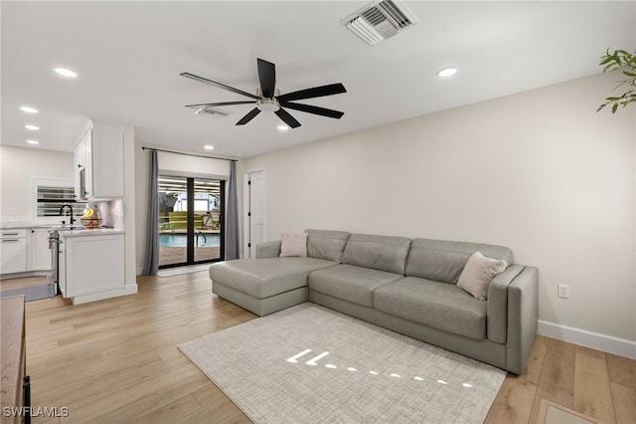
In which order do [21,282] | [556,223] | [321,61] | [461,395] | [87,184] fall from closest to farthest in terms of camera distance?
[461,395] < [321,61] < [556,223] < [87,184] < [21,282]

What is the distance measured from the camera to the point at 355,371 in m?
2.25

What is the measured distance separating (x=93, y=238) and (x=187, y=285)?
58.9 inches

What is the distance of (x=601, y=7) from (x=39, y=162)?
27.8 feet

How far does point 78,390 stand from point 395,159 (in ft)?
13.3

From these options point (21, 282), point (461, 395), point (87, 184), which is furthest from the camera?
point (21, 282)

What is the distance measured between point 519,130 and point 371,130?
1.94 metres

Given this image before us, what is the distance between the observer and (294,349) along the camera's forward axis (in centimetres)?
259

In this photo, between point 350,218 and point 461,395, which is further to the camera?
point 350,218

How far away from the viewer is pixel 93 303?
382cm

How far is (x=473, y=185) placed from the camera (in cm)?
331

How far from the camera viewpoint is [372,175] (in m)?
4.33

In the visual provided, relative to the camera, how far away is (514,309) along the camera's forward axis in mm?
2156

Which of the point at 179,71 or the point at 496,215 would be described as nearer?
the point at 179,71

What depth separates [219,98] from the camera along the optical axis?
3.14 m

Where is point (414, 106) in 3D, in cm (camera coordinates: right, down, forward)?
(117, -128, 340)

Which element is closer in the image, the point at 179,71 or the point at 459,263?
the point at 179,71

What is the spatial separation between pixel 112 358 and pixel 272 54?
2.92m

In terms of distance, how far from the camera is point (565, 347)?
103 inches

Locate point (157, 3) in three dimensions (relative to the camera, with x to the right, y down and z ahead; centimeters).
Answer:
(-97, -126, 170)

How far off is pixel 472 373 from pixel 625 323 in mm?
1529

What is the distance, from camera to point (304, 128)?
441 centimetres

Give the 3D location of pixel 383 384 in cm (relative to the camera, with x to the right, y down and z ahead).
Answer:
(49, 129, 209)
